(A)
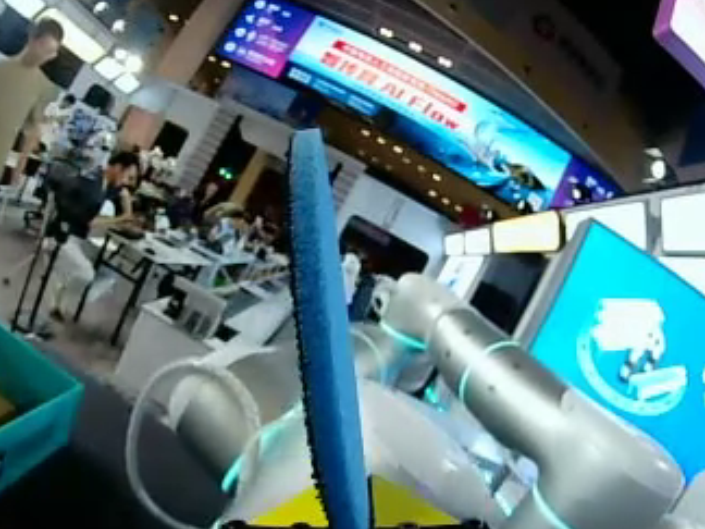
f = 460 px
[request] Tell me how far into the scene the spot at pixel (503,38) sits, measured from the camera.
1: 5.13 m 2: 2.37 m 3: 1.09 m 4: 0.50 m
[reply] 1: 5.13 m
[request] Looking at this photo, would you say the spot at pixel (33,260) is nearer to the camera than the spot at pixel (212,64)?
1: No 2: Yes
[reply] 2: Yes
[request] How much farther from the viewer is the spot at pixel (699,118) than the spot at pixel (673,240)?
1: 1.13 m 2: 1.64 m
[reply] 1: 1.13 m
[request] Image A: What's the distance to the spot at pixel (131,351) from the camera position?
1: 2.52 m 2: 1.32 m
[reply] 1: 2.52 m
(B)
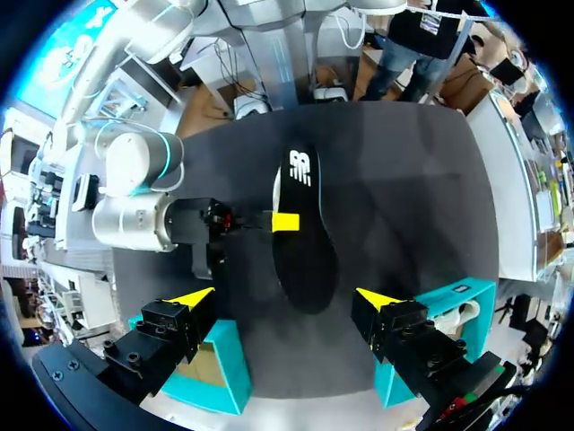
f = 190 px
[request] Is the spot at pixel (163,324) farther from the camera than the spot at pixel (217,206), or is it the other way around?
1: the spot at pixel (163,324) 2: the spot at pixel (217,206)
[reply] 2: the spot at pixel (217,206)
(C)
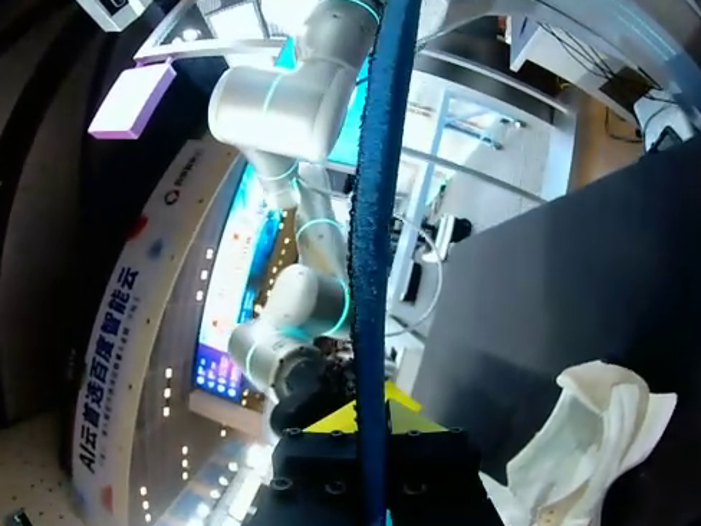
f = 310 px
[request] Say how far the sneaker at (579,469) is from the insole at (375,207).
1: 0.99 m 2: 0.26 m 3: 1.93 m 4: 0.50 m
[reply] 2: 0.26 m
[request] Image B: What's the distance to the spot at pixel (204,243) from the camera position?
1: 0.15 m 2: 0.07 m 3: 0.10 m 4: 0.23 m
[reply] 4: 0.23 m
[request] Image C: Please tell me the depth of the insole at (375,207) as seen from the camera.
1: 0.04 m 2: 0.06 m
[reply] 2: 0.06 m
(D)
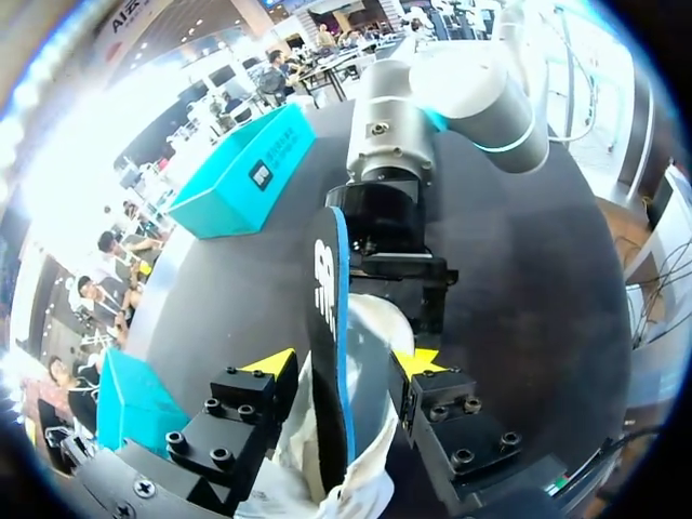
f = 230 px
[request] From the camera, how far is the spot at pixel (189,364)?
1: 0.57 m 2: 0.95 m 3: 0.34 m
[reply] 3: 0.34 m
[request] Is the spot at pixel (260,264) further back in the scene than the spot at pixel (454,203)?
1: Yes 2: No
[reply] 1: Yes
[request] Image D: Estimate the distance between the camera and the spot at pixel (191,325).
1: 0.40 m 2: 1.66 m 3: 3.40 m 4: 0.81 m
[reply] 1: 0.40 m
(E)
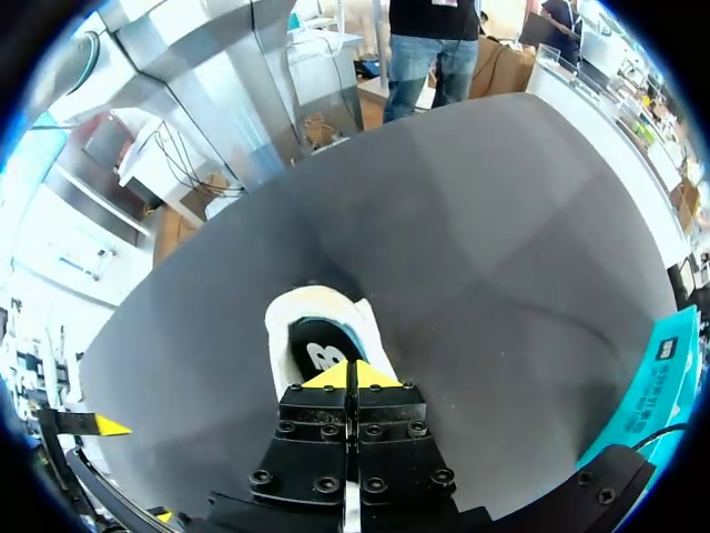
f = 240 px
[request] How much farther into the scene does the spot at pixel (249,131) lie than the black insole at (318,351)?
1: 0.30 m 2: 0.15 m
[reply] 1: 0.30 m
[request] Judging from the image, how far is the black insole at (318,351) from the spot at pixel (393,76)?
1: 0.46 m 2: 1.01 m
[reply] 2: 1.01 m
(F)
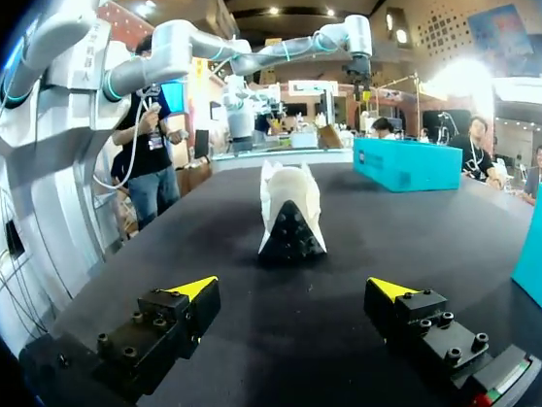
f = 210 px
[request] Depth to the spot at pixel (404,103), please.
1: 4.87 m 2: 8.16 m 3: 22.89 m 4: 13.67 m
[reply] 1: 4.87 m
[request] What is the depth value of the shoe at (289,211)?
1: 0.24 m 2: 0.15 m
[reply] 1: 0.24 m
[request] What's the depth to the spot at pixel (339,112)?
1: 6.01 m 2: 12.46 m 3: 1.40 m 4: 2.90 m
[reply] 1: 6.01 m
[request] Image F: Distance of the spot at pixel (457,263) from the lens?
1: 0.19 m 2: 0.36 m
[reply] 1: 0.19 m
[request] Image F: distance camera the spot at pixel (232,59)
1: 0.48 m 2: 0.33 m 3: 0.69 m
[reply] 3: 0.69 m
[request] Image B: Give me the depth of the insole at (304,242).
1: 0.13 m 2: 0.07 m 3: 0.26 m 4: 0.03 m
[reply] 3: 0.26 m
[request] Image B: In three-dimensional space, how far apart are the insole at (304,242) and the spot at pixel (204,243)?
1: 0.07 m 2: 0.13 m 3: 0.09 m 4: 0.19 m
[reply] 2: 0.13 m
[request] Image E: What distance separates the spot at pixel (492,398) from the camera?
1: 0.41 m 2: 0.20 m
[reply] 2: 0.20 m
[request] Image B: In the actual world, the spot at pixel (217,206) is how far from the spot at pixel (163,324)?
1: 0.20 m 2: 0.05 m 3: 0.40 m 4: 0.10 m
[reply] 1: 0.20 m
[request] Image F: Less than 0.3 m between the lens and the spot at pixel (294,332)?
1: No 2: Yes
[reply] 2: Yes
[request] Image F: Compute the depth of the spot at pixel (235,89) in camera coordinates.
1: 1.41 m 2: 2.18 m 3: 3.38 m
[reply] 1: 1.41 m
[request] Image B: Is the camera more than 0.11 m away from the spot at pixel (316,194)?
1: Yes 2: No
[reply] 1: Yes
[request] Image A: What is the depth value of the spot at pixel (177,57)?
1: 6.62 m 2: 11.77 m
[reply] 1: 6.62 m
